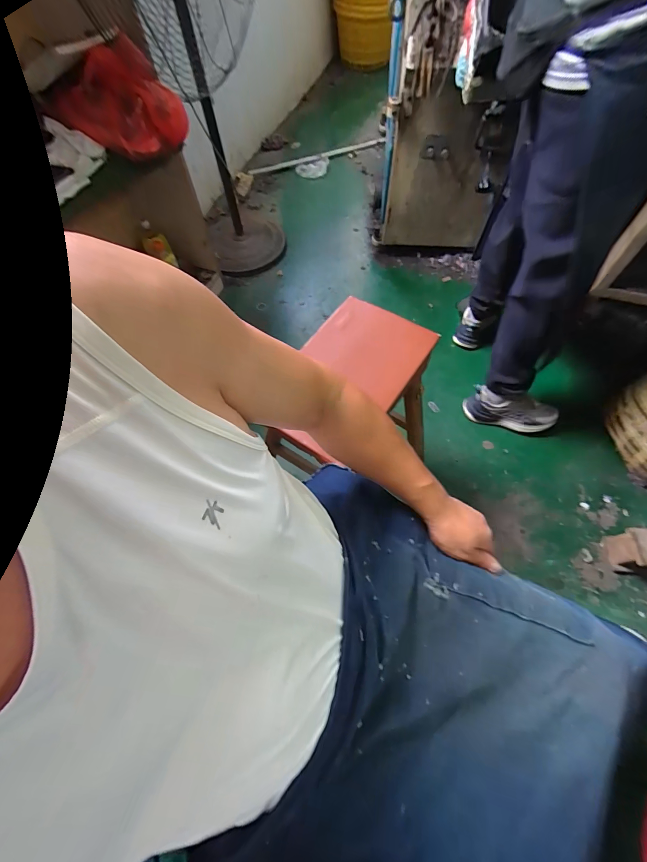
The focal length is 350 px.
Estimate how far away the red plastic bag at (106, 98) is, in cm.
84.3
